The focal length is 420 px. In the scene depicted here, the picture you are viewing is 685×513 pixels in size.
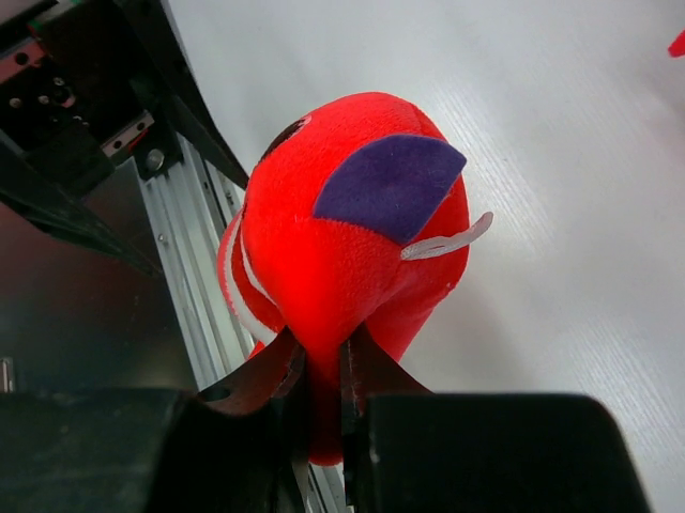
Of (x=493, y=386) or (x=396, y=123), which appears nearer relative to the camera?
(x=396, y=123)

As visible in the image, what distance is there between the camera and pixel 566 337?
13.60 inches

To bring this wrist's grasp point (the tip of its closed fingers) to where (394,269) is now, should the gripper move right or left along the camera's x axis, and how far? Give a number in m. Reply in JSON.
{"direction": "right", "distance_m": 0.019}

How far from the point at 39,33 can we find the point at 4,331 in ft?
2.032

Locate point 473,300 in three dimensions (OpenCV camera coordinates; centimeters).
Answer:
(11.5, 3.7, 37.8)

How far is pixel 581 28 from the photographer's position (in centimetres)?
37.2

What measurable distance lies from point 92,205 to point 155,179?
12.2 cm

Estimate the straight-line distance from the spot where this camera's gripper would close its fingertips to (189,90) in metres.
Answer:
0.178

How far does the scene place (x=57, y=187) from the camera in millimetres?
218

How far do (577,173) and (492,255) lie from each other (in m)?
0.099

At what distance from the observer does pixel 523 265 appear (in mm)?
366

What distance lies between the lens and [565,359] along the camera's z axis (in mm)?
343

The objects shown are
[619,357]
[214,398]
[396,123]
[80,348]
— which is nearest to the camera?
[214,398]

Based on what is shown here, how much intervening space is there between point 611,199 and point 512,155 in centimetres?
8.9

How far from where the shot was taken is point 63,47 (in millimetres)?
211

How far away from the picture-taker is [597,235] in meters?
0.346

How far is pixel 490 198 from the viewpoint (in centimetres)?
38.4

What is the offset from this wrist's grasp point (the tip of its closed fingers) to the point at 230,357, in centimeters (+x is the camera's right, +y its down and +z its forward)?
(-12.2, 9.1, 32.4)

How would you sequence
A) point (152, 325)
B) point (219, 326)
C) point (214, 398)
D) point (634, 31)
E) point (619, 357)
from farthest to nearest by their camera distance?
1. point (152, 325)
2. point (219, 326)
3. point (634, 31)
4. point (619, 357)
5. point (214, 398)

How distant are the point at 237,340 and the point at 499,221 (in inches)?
11.90

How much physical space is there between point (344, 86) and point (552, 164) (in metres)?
0.231

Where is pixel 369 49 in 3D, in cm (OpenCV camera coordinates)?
(2.7, -22.6, 45.3)

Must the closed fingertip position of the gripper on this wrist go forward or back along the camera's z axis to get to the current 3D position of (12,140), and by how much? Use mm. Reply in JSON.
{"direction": "forward", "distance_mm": 70}

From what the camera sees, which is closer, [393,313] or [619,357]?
[393,313]

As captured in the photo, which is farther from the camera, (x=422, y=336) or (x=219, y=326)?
(x=219, y=326)

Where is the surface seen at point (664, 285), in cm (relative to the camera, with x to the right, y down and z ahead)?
(24.8, 2.0, 32.4)

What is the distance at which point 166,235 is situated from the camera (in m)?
0.534
